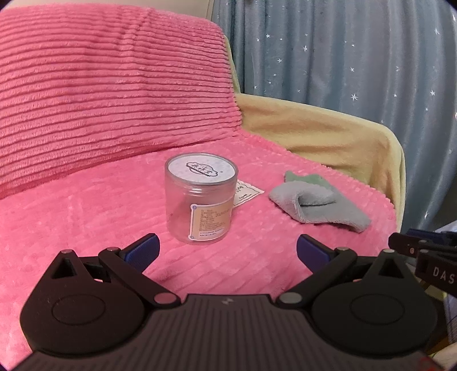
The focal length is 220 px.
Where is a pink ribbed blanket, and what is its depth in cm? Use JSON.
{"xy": [99, 85], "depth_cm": 35.1}
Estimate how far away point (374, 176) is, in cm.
47.6
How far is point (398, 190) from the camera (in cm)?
40.7
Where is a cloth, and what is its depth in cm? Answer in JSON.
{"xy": [360, 148], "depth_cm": 47.4}
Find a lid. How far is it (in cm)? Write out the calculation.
Position in the image: (194, 168)
Opposite edges: (167, 168), (237, 168)
Span in the image = 237 - 167 = 70 px
True span ≈ 7.9 cm
Depth = focal length * true span / span in the image = 220 * 7.9 / 70 = 24.8 cm
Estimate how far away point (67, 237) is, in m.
0.211
